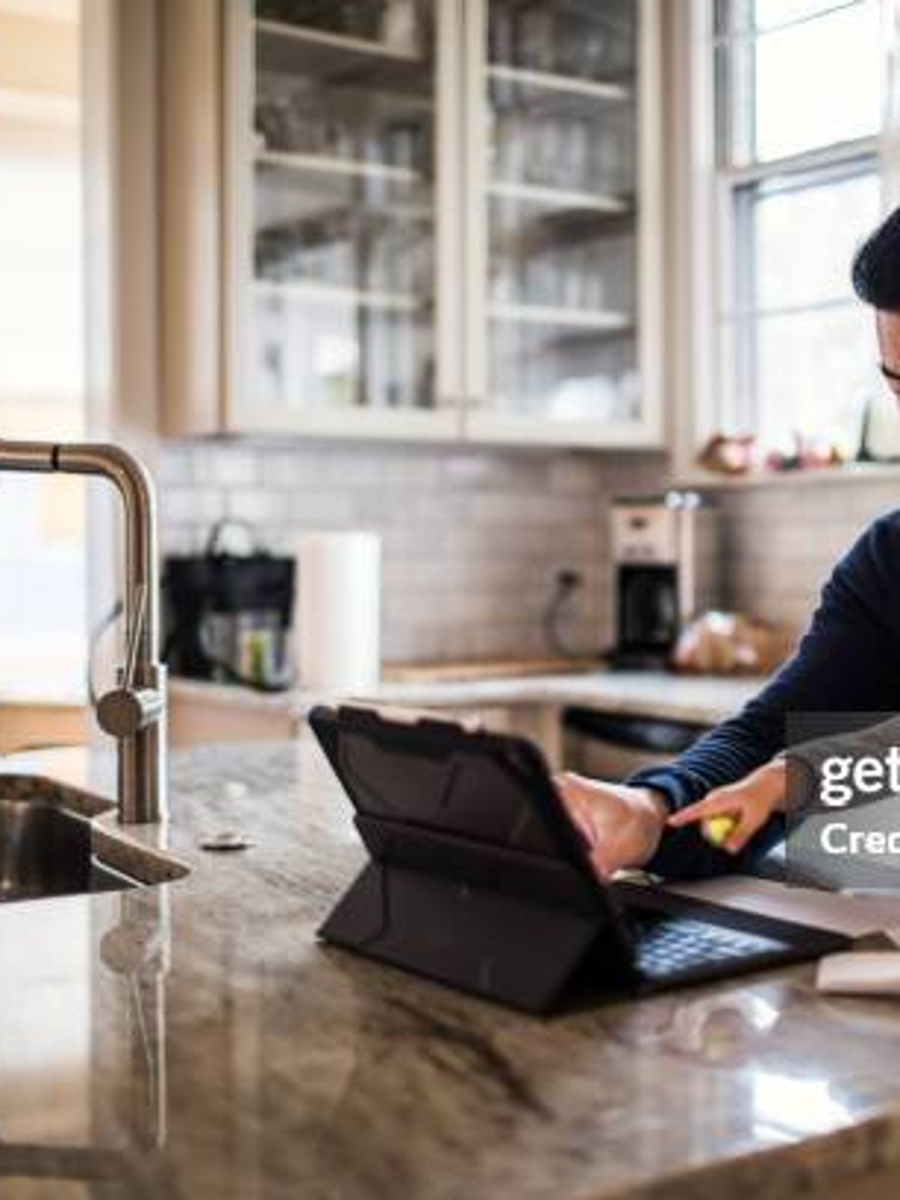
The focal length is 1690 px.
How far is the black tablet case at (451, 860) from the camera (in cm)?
104.6
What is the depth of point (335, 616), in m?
3.789
